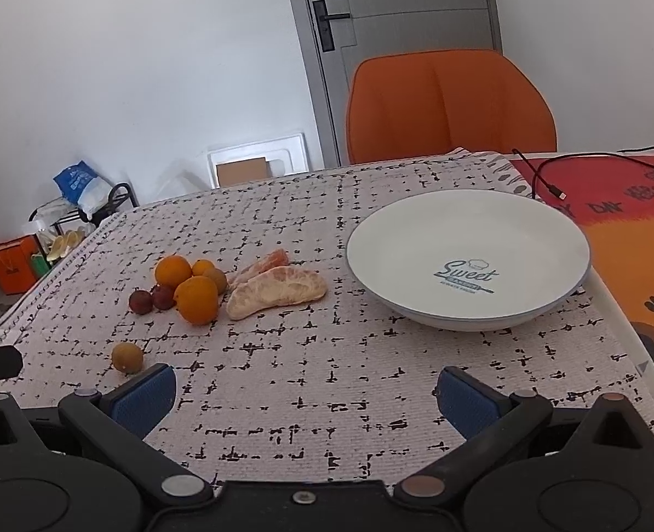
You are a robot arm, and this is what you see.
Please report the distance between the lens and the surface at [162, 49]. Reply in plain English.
Its depth is about 159.0 cm.
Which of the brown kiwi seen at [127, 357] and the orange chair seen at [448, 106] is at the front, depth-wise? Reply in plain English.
The brown kiwi.
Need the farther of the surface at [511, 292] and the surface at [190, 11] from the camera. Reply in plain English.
The surface at [190, 11] sits farther back.
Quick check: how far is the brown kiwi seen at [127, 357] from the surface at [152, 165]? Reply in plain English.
Close to 183.6 cm.
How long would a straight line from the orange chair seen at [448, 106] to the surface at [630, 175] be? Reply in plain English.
It comes to 46.3 cm.
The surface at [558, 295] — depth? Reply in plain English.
Close to 24.2 cm.
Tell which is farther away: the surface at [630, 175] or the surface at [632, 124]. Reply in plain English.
The surface at [632, 124] is deeper.
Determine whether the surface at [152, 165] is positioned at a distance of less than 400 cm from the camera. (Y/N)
Y
